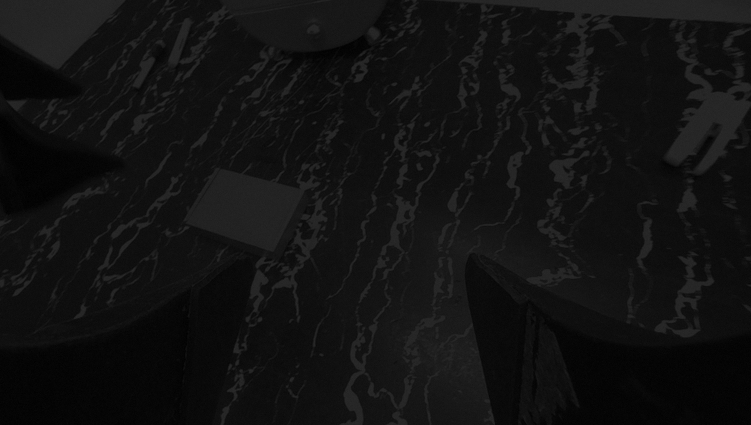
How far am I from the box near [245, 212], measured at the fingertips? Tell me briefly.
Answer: Something like 0.332 m.
